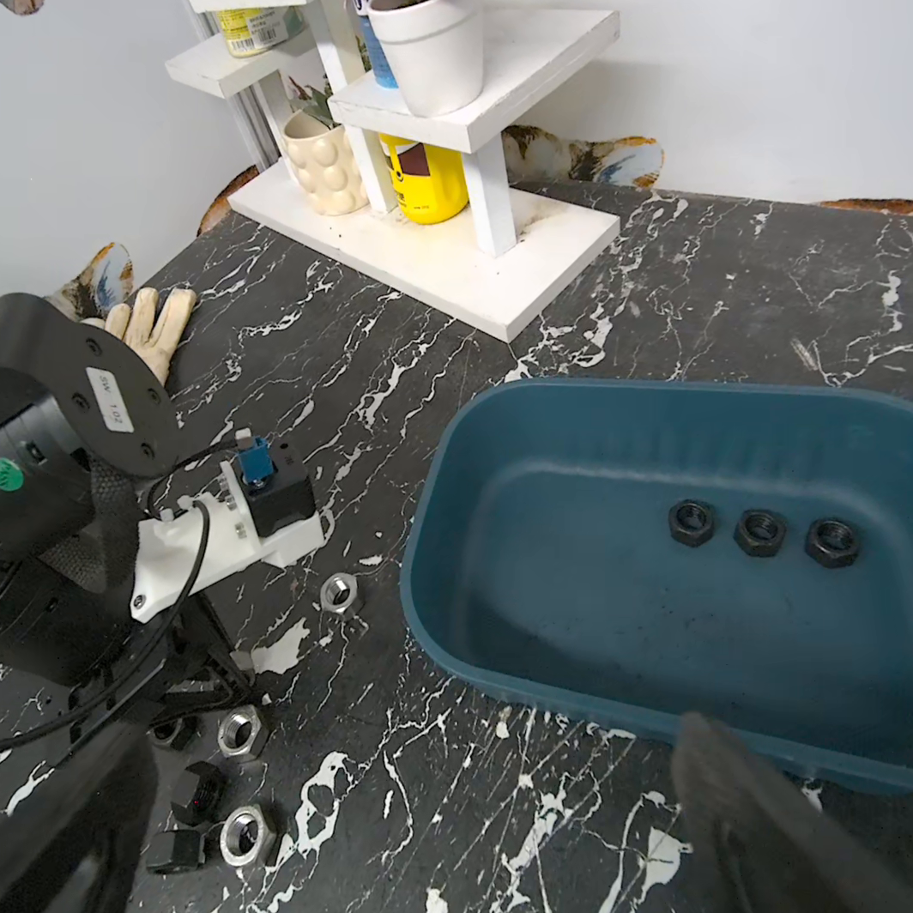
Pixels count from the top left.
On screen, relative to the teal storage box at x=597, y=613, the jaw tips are lower.
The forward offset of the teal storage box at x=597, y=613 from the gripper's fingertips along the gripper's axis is 17.1 centimeters.
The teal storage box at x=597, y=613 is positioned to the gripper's right.
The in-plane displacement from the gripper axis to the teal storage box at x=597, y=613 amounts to 9.5 centimeters to the right and 13.5 centimeters down.
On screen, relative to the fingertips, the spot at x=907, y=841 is lower.
